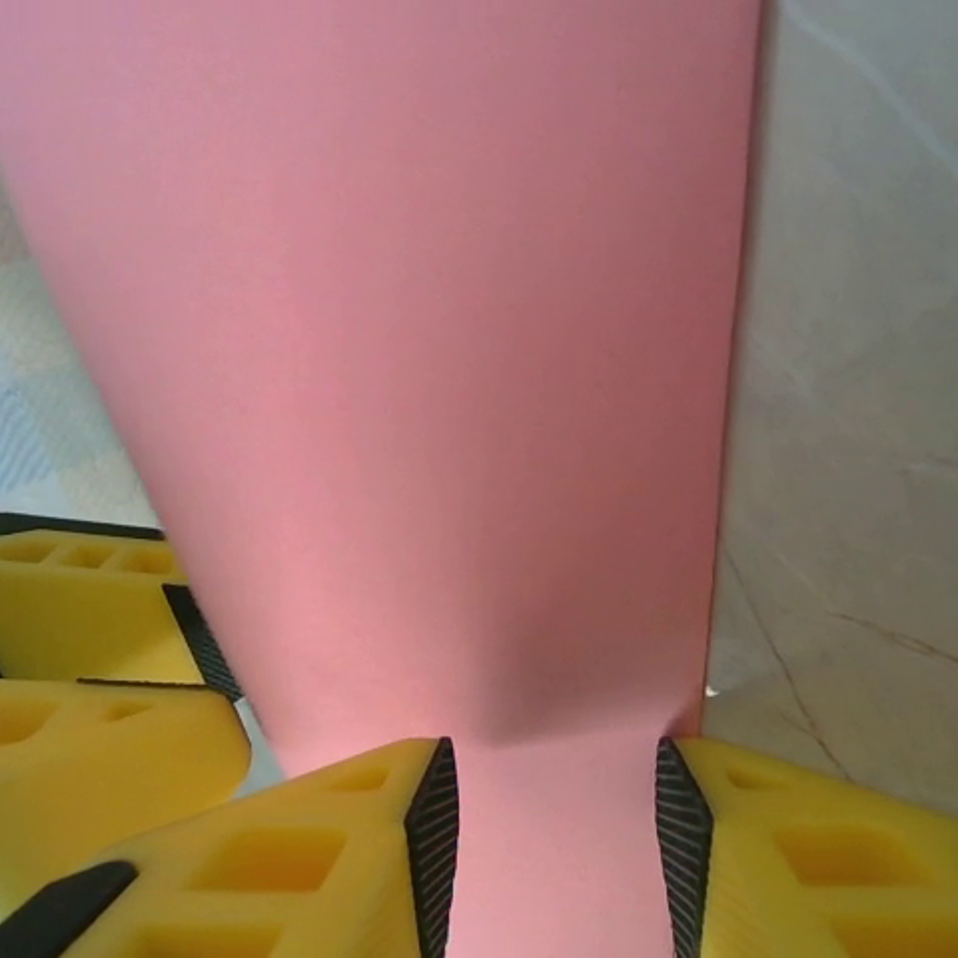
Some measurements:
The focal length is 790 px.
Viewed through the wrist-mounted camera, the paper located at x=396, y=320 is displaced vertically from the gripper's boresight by 0.052 m up.
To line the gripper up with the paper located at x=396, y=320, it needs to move 0.017 m left.
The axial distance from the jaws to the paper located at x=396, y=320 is 0.011 m.
